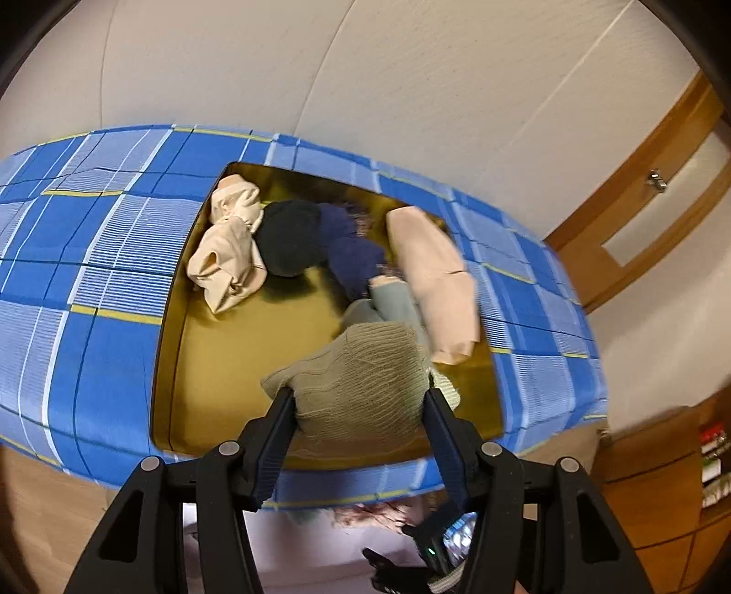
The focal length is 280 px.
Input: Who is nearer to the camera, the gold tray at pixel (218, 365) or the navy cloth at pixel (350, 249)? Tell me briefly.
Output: Closer: the gold tray
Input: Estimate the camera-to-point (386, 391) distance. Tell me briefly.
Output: About 110 millimetres.
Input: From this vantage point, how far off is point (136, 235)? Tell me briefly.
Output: 232 millimetres.
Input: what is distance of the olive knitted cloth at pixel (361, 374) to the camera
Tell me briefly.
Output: Depth: 111 millimetres.
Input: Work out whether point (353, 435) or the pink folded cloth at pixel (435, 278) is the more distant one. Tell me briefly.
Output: I'd go with the pink folded cloth at pixel (435, 278).
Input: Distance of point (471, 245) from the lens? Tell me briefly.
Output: About 477 millimetres.
